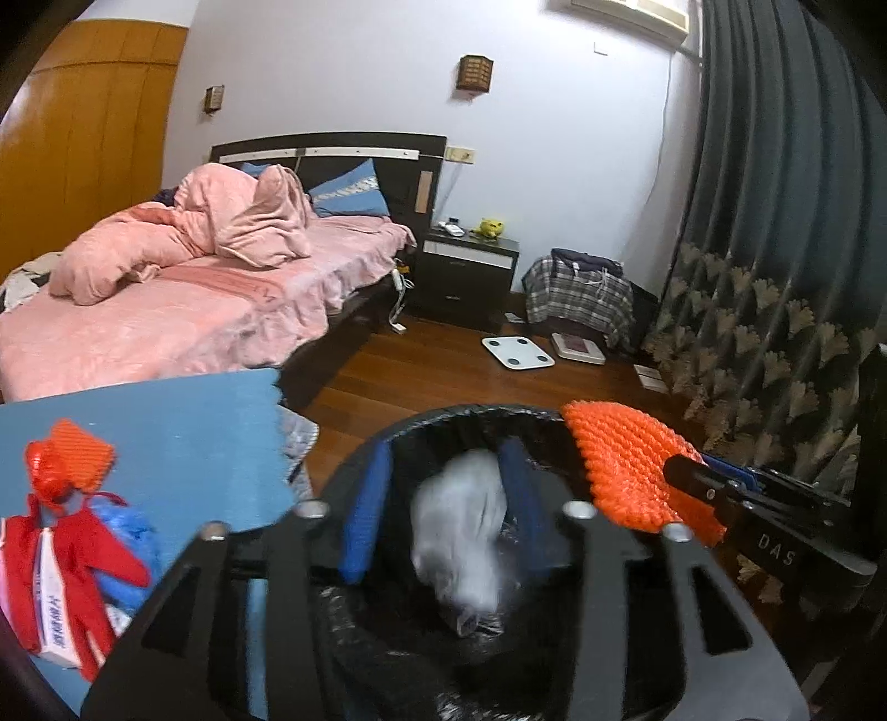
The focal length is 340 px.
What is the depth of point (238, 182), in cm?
96.4
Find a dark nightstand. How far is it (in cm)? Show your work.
Position in the image: (463, 276)
Edges: (416, 268), (510, 287)
Apparent size = √((510 - 416)² + (287 - 268)²) = 96 px
Actual size ≈ 49.9 cm
Distance = focal length · actual size / apparent size = 340 · 49.9 / 96 = 176.7 cm
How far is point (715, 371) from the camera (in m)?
1.091
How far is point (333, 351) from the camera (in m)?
1.190
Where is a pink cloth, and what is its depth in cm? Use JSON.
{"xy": [158, 329], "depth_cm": 52.3}
